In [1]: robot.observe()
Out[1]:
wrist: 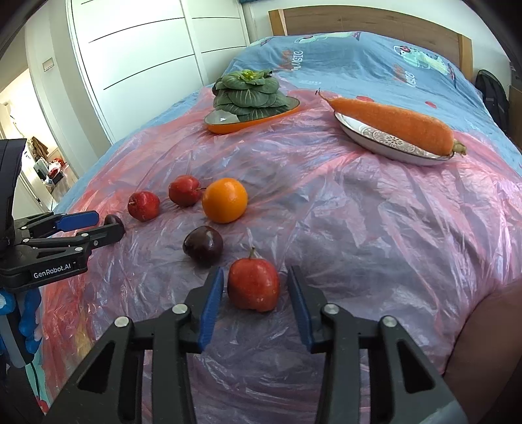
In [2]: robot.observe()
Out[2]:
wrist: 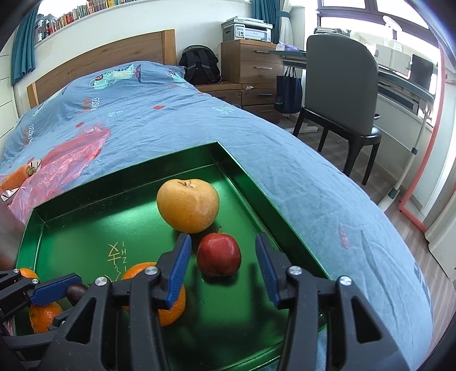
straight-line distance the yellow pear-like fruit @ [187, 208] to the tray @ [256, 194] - 6.4cm
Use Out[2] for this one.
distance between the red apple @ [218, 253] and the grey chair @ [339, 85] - 86.7cm
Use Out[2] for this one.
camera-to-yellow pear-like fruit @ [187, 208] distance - 12.9cm
